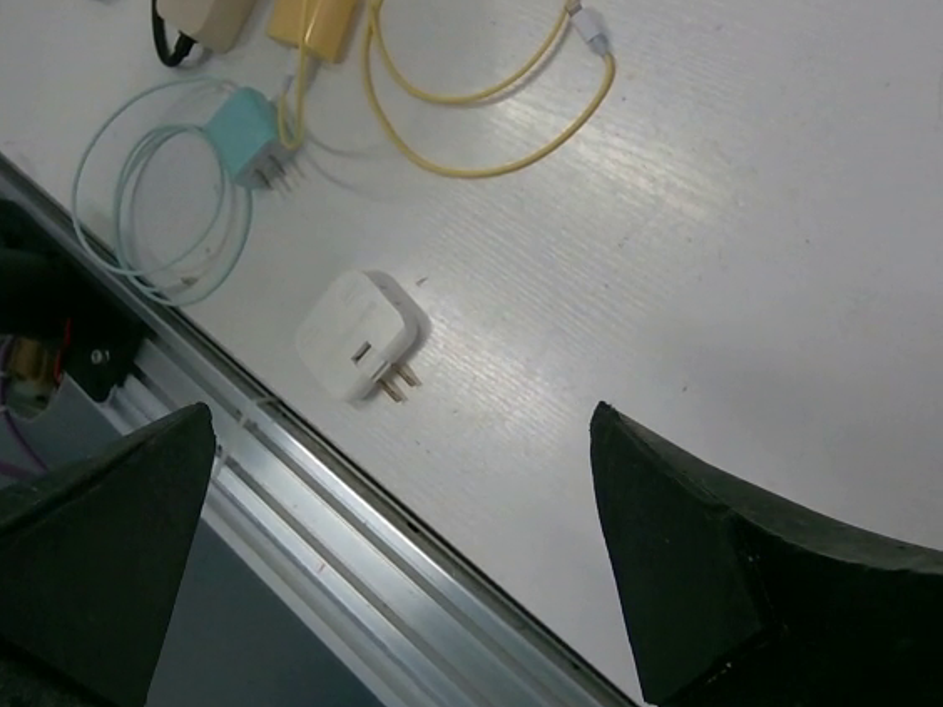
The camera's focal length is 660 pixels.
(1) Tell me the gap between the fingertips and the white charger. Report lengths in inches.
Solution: 8.5in
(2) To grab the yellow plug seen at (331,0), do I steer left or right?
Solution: left
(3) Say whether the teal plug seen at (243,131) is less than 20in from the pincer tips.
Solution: yes
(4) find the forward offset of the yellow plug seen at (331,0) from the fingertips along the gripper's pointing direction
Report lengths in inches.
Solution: 11.9in
